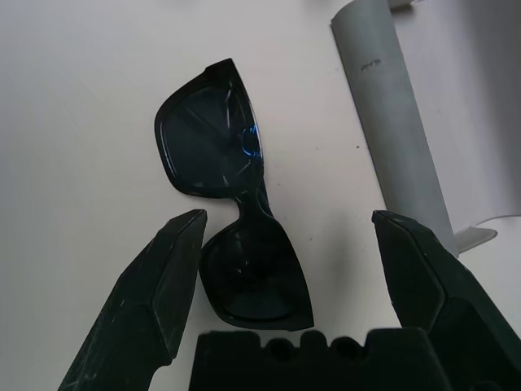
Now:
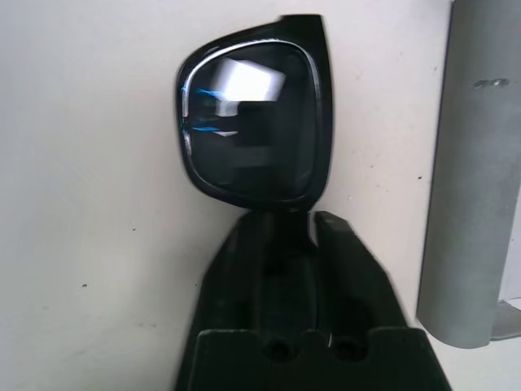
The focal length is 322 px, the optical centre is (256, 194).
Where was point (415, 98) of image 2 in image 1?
[329, 92]
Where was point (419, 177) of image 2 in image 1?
[357, 147]
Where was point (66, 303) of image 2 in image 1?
hidden
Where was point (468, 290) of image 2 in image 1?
[423, 216]
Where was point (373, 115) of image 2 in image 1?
[302, 111]
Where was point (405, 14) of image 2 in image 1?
[299, 41]
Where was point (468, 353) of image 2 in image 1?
hidden
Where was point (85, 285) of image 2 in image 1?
hidden
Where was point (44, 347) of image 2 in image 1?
hidden
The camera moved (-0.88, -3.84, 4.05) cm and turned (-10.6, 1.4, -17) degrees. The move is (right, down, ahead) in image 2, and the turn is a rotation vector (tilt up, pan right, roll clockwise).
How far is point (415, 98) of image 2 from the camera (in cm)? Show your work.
Same point in image 1: (329, 92)
Lens distortion: small
With the camera's turn undone = (329, 92) rotated by (10.6, -1.4, 17) degrees = (363, 51)
Parallax in x = 363 - 415 = -52 px
Pixels from centre = 363 - 256 = 107 px
Depth = (focal length * move right - pixels from centre * move ahead) / parallax = (322 * (-0.88) - 107 * 4.05) / (-52) = (-283.36 - 433.35) / (-52) = -716.71 / (-52) = 13.8 cm
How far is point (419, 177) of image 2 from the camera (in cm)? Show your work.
Same point in image 1: (357, 147)
Lens distortion: small
With the camera's turn undone = (357, 147) rotated by (10.6, -1.4, 17) degrees = (370, 117)
Parallax in y = 117 - 177 = -60 px
Pixels from centre = 117 - 194 = -77 px
Depth = (focal length * move down - pixels from centre * move ahead) / parallax = (322 * (-3.84) - (-77) * 4.05) / (-60) = (-1236.48 - (-311.85)) / (-60) = -924.63 / (-60) = 15.4 cm
